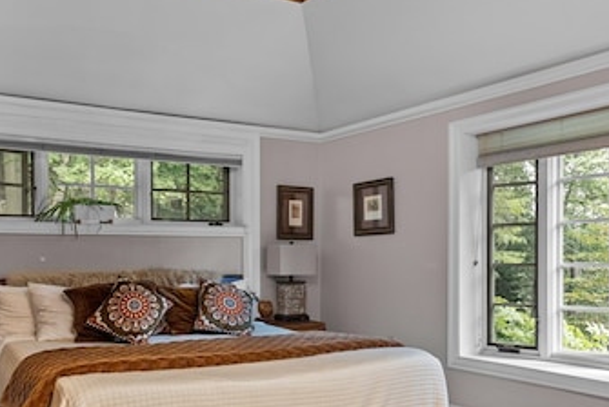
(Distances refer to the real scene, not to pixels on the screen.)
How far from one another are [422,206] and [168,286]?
78.6 inches

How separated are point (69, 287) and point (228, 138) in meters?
1.93

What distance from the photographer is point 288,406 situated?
245 cm

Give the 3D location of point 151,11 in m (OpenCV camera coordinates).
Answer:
(-1.01, -1.24, 3.85)

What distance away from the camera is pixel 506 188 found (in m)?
4.41

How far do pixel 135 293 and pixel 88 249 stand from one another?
983mm

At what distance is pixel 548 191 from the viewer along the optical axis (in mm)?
4150

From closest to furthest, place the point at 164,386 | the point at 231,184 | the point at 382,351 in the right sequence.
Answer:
the point at 164,386 → the point at 382,351 → the point at 231,184

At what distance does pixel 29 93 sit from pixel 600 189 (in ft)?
12.3

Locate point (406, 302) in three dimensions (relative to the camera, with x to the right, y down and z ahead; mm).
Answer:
(765, 784, 4665)

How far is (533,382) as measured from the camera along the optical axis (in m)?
3.82

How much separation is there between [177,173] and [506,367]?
2807 mm

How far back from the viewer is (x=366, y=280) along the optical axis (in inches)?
197

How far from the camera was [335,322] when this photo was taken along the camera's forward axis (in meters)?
5.23

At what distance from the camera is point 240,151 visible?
16.4 ft

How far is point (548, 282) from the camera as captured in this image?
4086mm

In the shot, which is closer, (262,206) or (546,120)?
(546,120)

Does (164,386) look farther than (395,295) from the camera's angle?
No

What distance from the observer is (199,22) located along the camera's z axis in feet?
13.4

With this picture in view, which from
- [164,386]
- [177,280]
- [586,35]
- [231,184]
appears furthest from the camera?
[231,184]

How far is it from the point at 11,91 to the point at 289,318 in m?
2.77

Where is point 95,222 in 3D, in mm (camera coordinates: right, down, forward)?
(-1548, 135, 4125)
